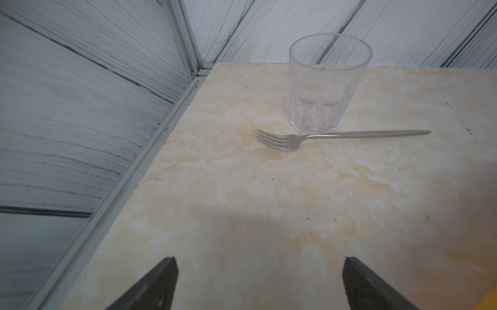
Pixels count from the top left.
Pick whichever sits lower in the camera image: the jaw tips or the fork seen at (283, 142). the jaw tips
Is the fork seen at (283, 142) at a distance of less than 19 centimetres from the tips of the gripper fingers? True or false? true
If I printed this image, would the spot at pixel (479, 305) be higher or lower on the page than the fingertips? lower
